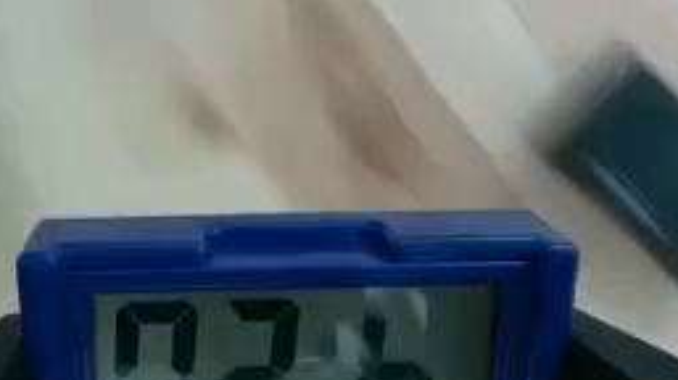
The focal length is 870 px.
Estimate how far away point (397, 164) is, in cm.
24.3
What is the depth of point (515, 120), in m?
0.243
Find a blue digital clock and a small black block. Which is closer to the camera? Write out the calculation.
Blue digital clock: at (296, 362), depth: about 9.6 cm
Small black block: at (637, 151), depth: about 22.3 cm
Comparison: 9.6 < 22.3
Closer: blue digital clock
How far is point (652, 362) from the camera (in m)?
0.088
